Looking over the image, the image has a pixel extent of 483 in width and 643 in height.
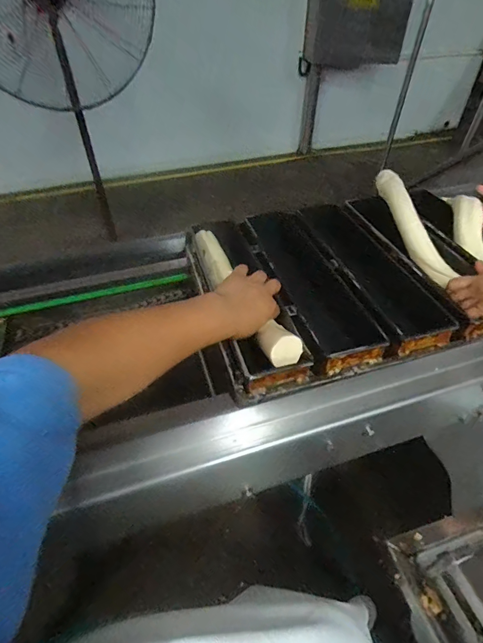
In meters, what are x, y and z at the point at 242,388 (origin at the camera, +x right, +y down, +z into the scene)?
(0.001, 0.088, 0.478)

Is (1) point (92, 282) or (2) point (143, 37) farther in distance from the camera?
(2) point (143, 37)

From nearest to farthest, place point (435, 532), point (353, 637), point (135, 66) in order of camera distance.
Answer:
point (353, 637) → point (435, 532) → point (135, 66)

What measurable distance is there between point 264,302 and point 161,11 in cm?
185.1

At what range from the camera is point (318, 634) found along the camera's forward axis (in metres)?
0.45

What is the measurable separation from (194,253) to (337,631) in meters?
0.62

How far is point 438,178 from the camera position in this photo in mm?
1615

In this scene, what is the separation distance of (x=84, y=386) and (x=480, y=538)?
59.6 centimetres

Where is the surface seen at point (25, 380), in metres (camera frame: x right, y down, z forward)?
(-0.152, 0.041, 0.257)

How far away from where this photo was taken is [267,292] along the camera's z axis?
1.621ft

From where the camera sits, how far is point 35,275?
2.107 ft

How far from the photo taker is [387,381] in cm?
52.3

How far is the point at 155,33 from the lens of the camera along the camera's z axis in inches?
68.34

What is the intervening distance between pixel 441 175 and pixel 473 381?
1417mm

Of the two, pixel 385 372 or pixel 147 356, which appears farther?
pixel 385 372

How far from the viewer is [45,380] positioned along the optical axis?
268 millimetres

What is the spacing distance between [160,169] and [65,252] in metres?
2.19

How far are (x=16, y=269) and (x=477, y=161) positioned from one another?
5.569 ft

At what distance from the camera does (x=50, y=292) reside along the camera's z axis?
0.70 metres

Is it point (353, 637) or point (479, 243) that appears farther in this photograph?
point (479, 243)

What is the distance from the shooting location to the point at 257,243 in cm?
67.1

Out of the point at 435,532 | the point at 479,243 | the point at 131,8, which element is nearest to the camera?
the point at 435,532

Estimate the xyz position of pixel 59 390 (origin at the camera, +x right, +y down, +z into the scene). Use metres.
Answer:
(-0.136, 0.052, 0.274)
